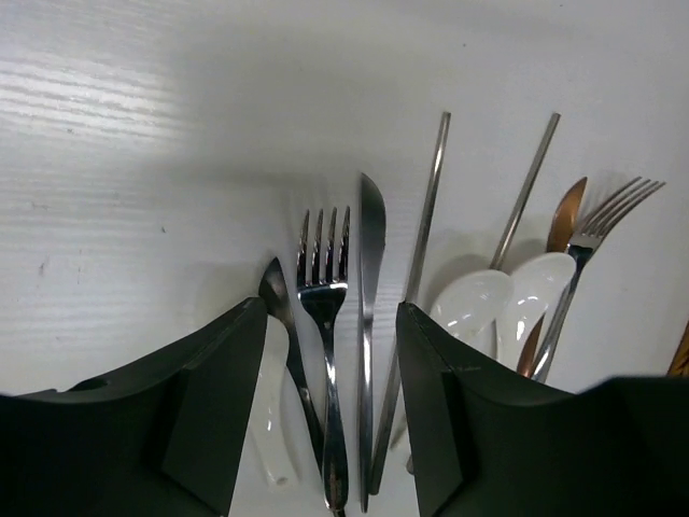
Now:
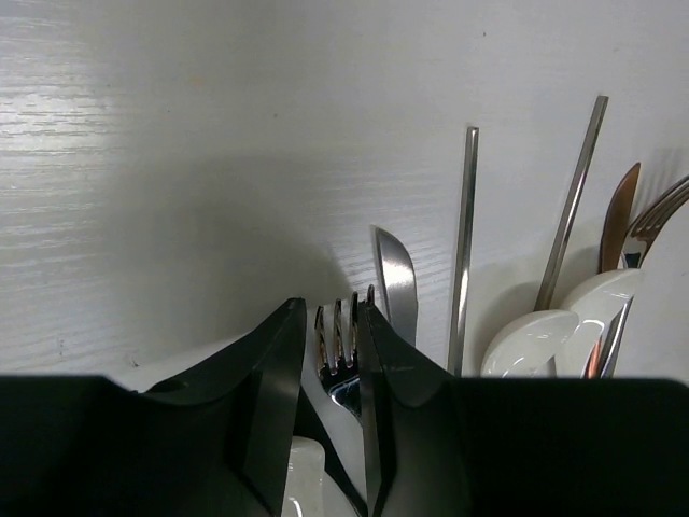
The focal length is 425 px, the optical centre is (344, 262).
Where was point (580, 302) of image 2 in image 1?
[519, 275]
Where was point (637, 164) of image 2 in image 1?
[585, 178]
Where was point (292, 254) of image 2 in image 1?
[294, 178]
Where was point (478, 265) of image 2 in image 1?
[439, 228]
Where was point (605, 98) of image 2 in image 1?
[558, 115]
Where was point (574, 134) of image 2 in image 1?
[530, 138]
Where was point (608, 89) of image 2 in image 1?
[562, 109]
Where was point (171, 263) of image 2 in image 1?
[206, 161]
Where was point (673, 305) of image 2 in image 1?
[613, 315]
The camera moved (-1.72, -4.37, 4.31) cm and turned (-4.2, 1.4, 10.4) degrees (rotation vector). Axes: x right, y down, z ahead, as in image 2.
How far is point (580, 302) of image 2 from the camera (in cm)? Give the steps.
Match in image 1: (519, 275)
Lens distortion: small
With the camera's turn undone = (519, 275) rotated by (4.2, -1.4, -10.4) degrees = (504, 213)
Shift in y = 213 - 302 = -89 px
Pixels from centre = 213 - 262 = -49 px
Depth = (focal length * move down - pixels from centre * move ahead) / shift = (425 * (-4.37) - (-49) * 4.31) / (-89) = (-1857.25 - (-211.19)) / (-89) = -1646.06 / (-89) = 18.5 cm
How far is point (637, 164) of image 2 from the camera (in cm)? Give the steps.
Match in image 1: (585, 178)
Lens distortion: small
With the camera's turn undone = (585, 178) rotated by (4.2, -1.4, -10.4) degrees = (554, 105)
Shift in x = 554 - 637 = -83 px
Pixels from centre = 554 - 344 = 210 px
Depth = (focal length * move right - pixels from centre * move ahead) / shift = (425 * (-1.72) - 210 * 4.31) / (-83) = (-731 - 905.1) / (-83) = -1636.1 / (-83) = 19.7 cm
